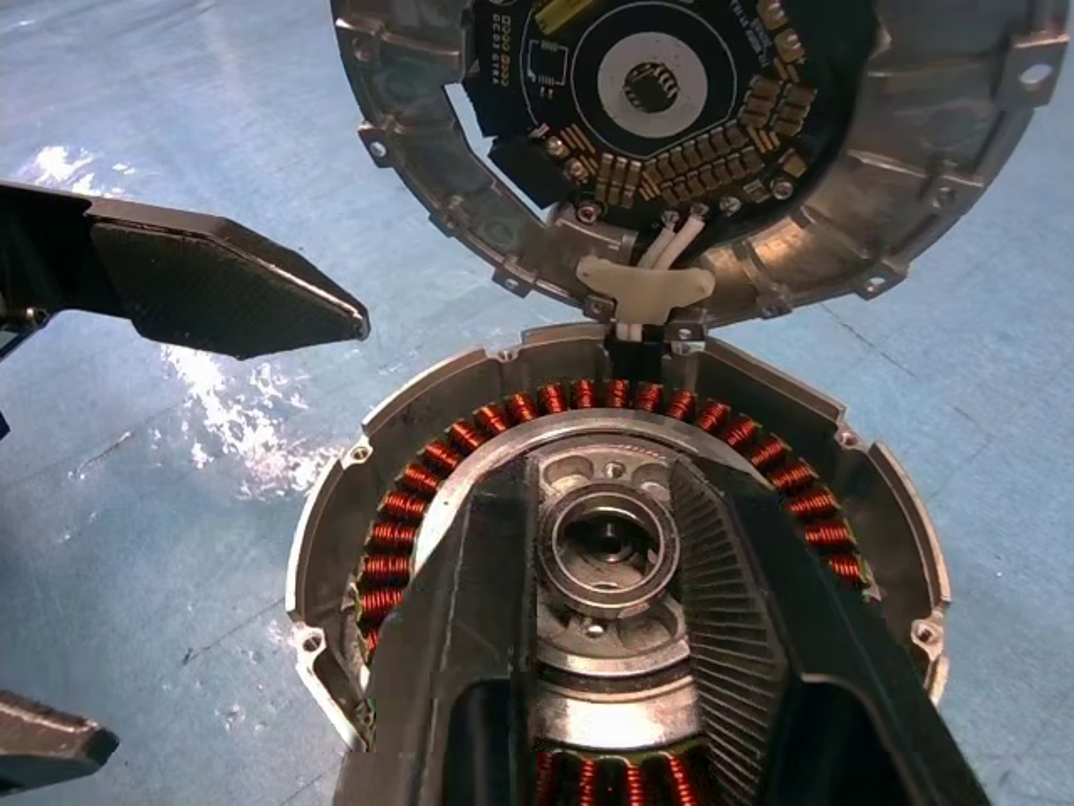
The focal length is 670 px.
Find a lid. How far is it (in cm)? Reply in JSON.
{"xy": [777, 151], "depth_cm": 9.6}
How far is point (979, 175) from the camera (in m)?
0.085
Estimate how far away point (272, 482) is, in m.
0.163
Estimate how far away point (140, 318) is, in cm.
13.2
